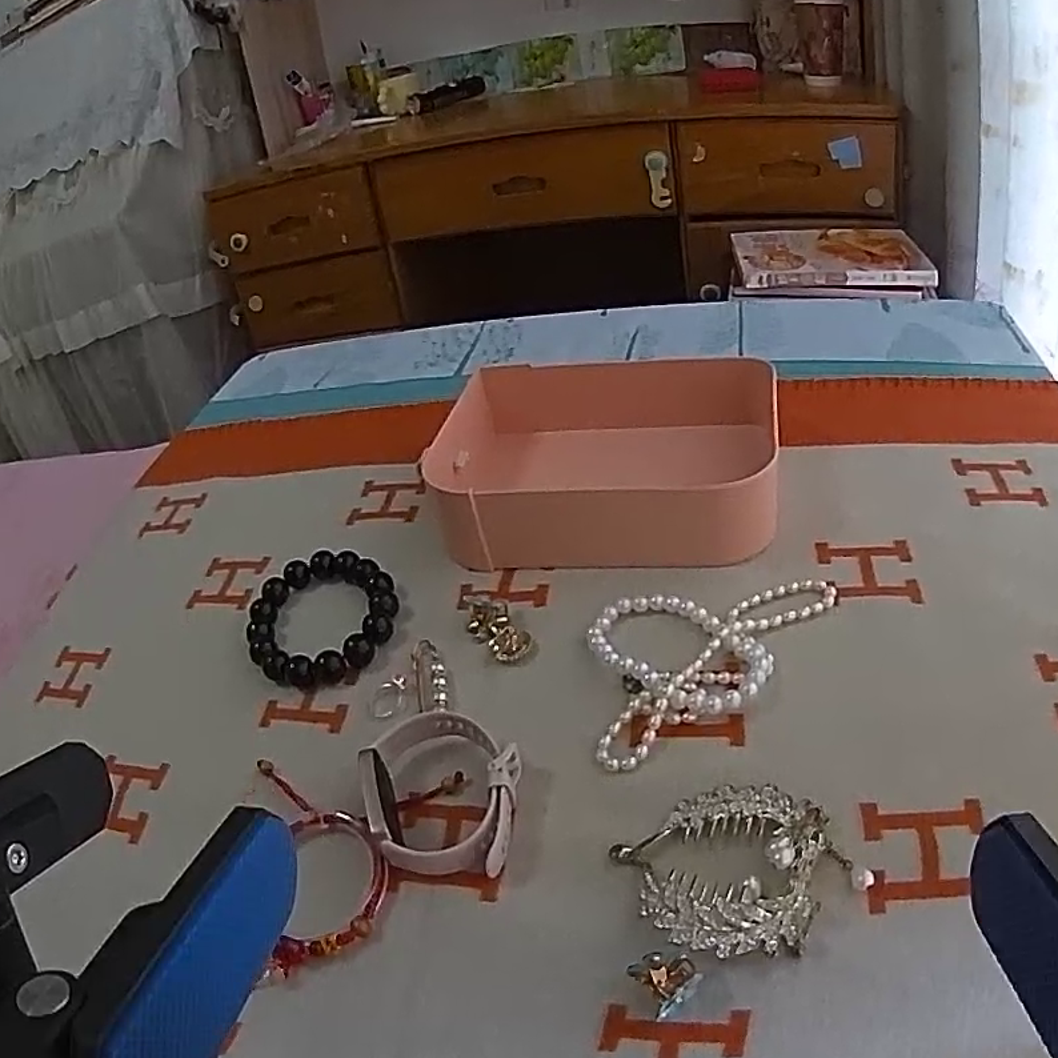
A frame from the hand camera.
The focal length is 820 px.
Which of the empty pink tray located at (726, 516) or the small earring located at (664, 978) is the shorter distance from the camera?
the small earring
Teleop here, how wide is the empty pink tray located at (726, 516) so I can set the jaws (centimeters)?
22 centimeters
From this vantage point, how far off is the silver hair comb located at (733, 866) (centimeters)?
30 centimeters
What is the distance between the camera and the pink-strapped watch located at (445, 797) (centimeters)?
34 centimeters
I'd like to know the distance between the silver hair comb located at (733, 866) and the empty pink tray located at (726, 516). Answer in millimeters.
191 millimeters
